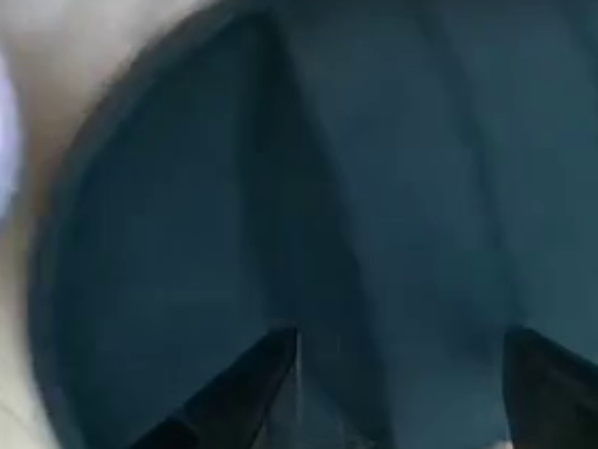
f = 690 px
distance from the spot located at x=507, y=161 to the point at x=293, y=259, in centimeters? A rough figure will do. Return JSON. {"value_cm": 4}
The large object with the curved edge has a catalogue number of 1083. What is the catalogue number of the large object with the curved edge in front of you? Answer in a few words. Catalogue number 1083
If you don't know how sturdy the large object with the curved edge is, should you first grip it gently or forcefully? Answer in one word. Gently
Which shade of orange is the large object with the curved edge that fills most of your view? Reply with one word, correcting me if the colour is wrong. Teal
Find the distance between the point at x=336, y=358 and the camera. Report lengths in centimeters. A rough figure will do. Return JSON. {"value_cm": 11}
Depth to the spot located at x=507, y=161, please. Report lengths in centimeters. A rough figure will do. Return JSON. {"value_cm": 10}
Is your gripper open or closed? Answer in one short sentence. My gripper is open.
